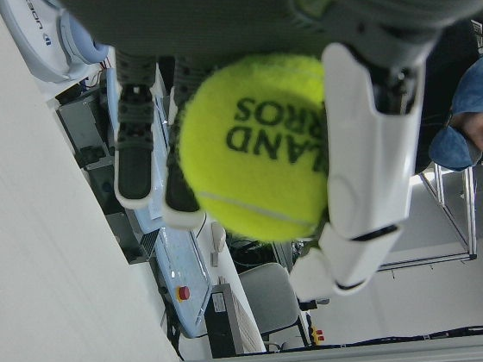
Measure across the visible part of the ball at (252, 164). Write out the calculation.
Real span ≈ 5.1 cm
Endpoints: (248, 56), (256, 240)
Apparent span = √((256 − 248)² + (240 − 56)²) = 184 px
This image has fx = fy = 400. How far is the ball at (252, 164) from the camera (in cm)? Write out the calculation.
Distance = focal length × real span / apparent span = 400 × 5.1 / 184 = 11.1 cm
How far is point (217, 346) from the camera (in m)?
1.073
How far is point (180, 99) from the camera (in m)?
0.143
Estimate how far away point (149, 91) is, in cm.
15.8
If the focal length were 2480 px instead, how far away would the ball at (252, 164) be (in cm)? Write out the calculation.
Distance = focal length × real span / apparent span = 2480 × 5.1 / 184 = 68.7 cm
